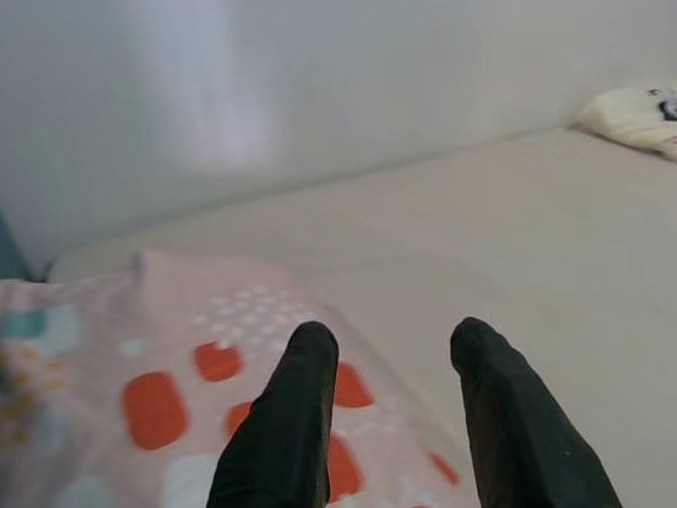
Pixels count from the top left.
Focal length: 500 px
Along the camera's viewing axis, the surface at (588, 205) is 93 centimetres out.
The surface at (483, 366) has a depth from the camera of 9 centimetres.
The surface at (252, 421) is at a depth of 7 centimetres.
